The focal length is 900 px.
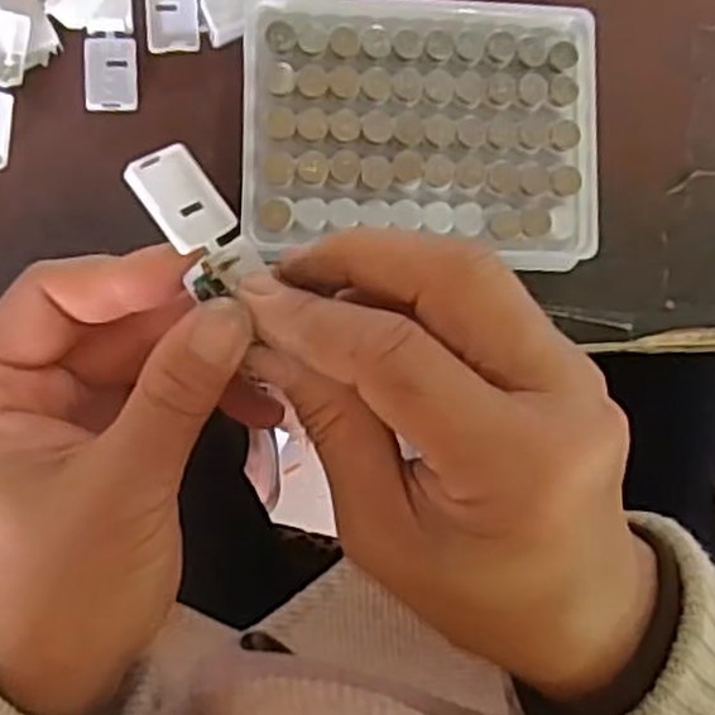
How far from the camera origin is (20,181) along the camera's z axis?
12.78 inches

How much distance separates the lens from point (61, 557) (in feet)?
0.73

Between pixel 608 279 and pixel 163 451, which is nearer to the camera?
pixel 163 451

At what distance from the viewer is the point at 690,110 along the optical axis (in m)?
0.38

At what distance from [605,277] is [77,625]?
239mm

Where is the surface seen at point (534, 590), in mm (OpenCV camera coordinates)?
(42, 55, 220)

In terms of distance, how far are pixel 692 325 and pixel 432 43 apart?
153 millimetres

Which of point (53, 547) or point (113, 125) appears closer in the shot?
point (53, 547)

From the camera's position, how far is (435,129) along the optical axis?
0.33 meters

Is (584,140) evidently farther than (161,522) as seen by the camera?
Yes

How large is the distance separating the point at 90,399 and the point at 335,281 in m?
0.08

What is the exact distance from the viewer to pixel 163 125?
339mm

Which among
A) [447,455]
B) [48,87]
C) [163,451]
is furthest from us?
[48,87]

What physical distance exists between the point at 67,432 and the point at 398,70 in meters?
0.18

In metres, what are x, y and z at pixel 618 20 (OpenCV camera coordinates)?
(0.105, -0.137, 0.372)

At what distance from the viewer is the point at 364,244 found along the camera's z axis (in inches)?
8.68

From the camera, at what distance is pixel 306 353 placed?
21.6 cm

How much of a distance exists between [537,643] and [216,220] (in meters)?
0.14

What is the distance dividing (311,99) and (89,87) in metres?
0.09

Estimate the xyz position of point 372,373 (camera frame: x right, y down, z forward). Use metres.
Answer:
(0.003, 0.004, 0.206)

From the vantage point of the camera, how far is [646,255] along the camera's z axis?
0.37 m

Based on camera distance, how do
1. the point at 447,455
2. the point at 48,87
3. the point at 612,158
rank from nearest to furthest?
the point at 447,455 → the point at 48,87 → the point at 612,158

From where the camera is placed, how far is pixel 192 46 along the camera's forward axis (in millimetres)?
338
